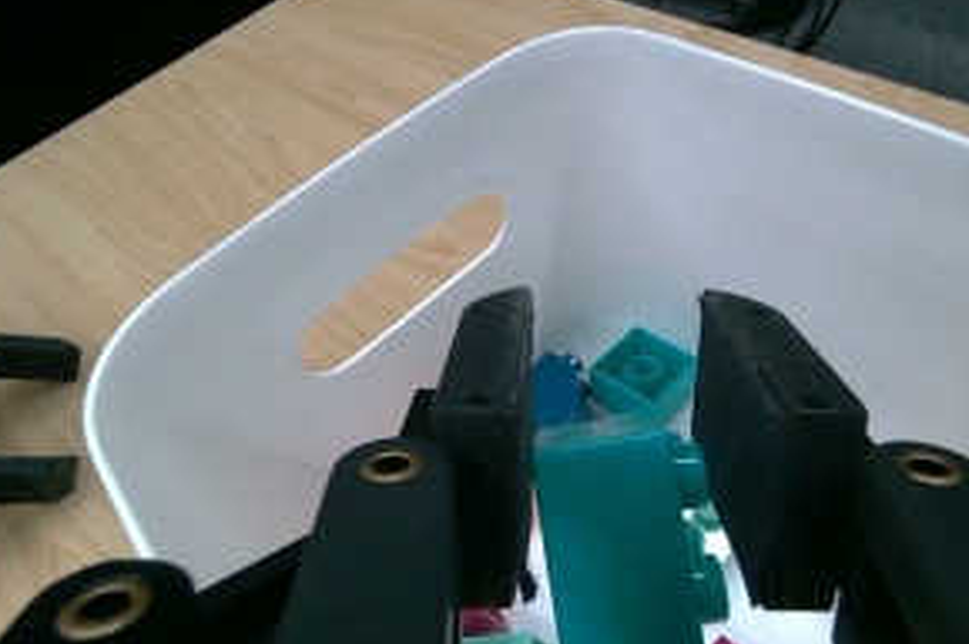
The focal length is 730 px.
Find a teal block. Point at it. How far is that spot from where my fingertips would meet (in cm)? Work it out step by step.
Where the fingertips would meet: pixel (612, 371), depth: about 11.2 cm
Teal block: pixel (632, 571), depth: about 8.7 cm
Ahead = object depth - fingertip depth = 8.7 - 11.2 = -2.5 cm
Right of the fingertips: about 0.0 cm
Down from the fingertips: about 2.3 cm
Distance = sqrt(ahead^2 + right^2 + down^2) = sqrt((-2.5)^2 + 0.0^2 + 2.3^2) = 3.4 cm
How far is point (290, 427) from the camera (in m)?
0.222
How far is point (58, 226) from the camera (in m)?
0.456
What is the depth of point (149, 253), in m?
0.424
